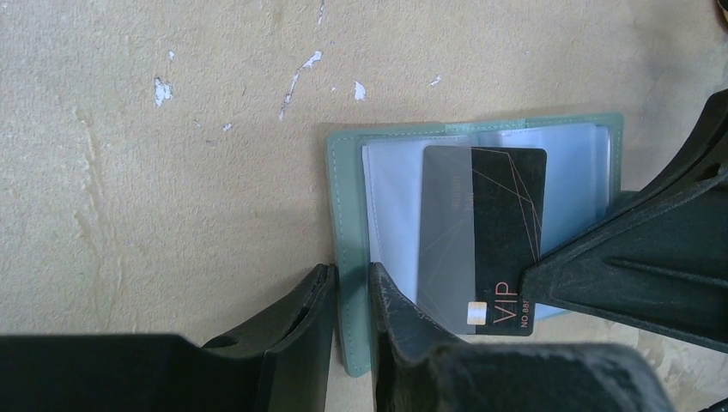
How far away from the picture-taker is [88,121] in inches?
4.51

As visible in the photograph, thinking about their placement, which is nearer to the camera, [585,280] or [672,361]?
[585,280]

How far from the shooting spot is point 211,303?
0.446ft

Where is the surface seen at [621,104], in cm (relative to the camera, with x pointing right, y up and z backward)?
(14.7, 6.2, -21.4)

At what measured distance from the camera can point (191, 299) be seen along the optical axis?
0.133 meters

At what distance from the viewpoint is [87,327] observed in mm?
121

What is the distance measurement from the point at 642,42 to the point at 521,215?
0.475 feet

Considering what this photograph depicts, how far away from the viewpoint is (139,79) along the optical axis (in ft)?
0.389

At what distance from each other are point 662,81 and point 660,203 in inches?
5.34

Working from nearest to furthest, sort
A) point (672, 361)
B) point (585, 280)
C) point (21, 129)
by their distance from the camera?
point (21, 129) < point (585, 280) < point (672, 361)

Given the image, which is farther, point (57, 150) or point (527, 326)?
point (527, 326)

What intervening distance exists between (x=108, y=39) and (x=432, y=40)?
0.392 ft

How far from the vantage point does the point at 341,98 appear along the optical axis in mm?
146

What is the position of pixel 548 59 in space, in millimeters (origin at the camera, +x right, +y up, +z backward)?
(91, 77, -187)

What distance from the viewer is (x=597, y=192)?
0.187 meters

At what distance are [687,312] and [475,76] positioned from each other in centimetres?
12.9

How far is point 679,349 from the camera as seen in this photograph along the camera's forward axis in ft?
0.899
